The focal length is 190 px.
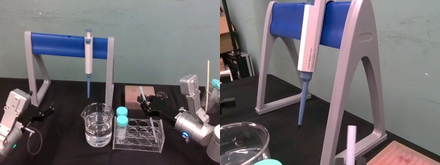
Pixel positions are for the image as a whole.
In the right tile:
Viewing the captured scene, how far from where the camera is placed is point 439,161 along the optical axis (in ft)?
1.085

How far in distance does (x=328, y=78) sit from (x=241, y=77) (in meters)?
0.552

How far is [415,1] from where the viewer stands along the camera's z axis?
581mm

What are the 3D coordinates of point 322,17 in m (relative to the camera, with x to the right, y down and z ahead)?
(-0.012, -0.101, 0.307)

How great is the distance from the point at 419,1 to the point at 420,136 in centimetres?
45.9

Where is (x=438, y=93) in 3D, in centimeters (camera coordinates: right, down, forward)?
(34.6, 3.4, 59.4)

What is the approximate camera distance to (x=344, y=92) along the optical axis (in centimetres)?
28.2

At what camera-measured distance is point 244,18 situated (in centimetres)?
156.9

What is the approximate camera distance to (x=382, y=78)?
29.18 inches

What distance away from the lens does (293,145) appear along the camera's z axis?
397mm

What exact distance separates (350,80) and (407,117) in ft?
1.680

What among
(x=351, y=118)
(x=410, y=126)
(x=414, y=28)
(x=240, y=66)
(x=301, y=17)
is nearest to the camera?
(x=301, y=17)

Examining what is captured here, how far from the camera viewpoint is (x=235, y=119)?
0.499 metres

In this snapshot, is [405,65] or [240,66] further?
[240,66]

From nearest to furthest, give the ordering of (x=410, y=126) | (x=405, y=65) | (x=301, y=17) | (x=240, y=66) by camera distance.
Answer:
(x=301, y=17)
(x=405, y=65)
(x=410, y=126)
(x=240, y=66)

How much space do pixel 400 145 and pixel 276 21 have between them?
367 mm

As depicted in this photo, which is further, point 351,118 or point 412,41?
point 412,41

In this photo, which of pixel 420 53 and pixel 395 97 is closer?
pixel 420 53

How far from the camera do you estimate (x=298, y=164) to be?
0.347 meters

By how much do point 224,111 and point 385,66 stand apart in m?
0.549

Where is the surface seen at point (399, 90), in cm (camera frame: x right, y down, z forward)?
(25.5, 2.9, 70.0)

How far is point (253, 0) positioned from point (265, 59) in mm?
1077

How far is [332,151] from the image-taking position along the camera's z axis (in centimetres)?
30.1
